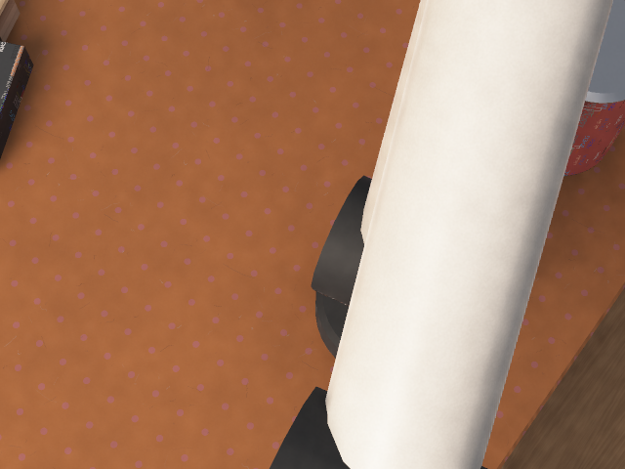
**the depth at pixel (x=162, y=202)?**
69.1 cm.

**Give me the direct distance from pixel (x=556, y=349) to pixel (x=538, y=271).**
5.1 cm.

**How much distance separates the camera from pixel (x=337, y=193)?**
69.4 cm.

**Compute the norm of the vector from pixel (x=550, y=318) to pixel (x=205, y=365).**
21.6 cm.

